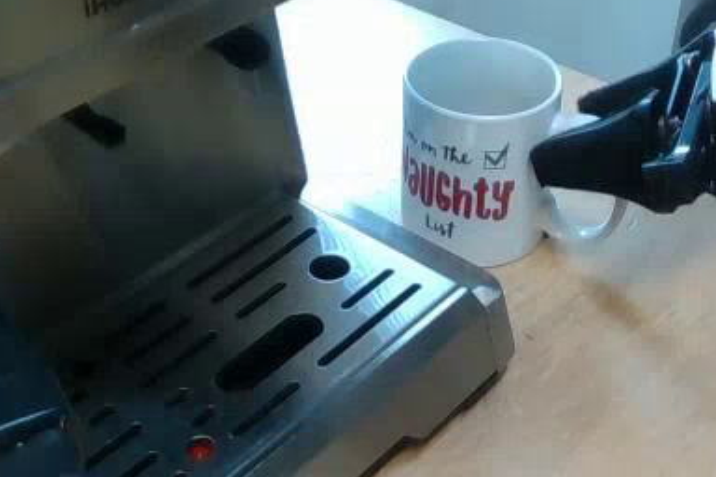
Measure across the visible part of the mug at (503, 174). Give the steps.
Real size ≈ 11.7 cm
Opposite edges: (472, 40), (523, 256)
Size in the image = √((523 - 472)² + (256 - 40)²) = 222 px
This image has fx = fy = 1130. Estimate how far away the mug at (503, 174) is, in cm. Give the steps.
Depth = focal length · real size / size in the image = 1130 · 11.7 / 222 = 59.6 cm
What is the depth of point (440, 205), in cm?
58.1
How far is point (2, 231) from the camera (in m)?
0.424
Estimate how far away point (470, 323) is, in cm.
49.4
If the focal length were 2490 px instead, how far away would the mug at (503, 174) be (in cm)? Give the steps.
Depth = focal length · real size / size in the image = 2490 · 11.7 / 222 = 131.2 cm
